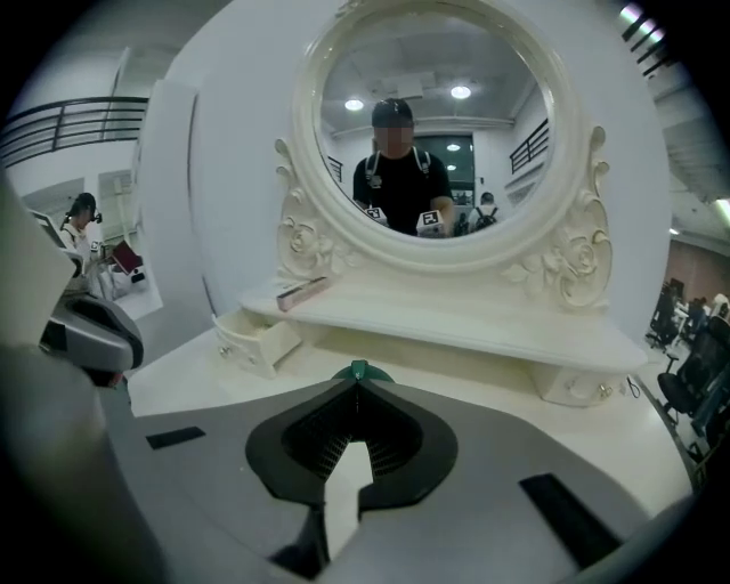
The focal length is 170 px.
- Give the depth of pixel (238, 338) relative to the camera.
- 216 mm
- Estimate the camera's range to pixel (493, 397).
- 183 mm
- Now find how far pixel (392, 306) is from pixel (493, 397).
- 199 mm
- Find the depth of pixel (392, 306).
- 265 mm
